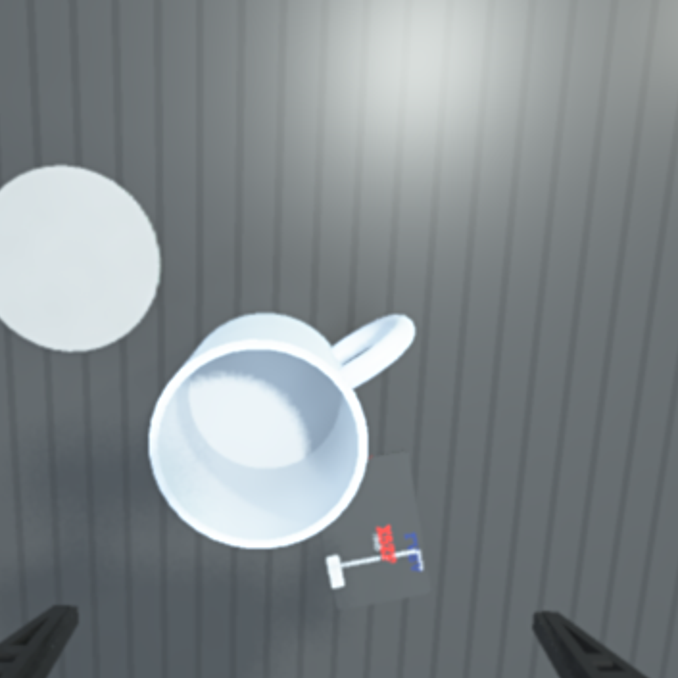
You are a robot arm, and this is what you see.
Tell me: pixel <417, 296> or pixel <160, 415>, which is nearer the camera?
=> The closer one is pixel <160, 415>.
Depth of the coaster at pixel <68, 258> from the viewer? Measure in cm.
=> It's roughly 30.5 centimeters from the lens.
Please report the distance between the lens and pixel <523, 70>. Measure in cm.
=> The depth is 31.5 centimeters.
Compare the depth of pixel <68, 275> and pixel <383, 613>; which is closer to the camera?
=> Pixel <68, 275>, by the look of it.
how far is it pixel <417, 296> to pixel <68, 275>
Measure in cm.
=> Somewhere around 17.5 centimeters.
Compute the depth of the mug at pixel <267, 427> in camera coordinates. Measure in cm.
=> That's 32.6 centimeters.
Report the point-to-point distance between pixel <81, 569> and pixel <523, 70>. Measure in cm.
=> ~34.3 centimeters
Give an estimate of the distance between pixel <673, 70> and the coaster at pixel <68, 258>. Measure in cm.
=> About 30.6 centimeters apart.
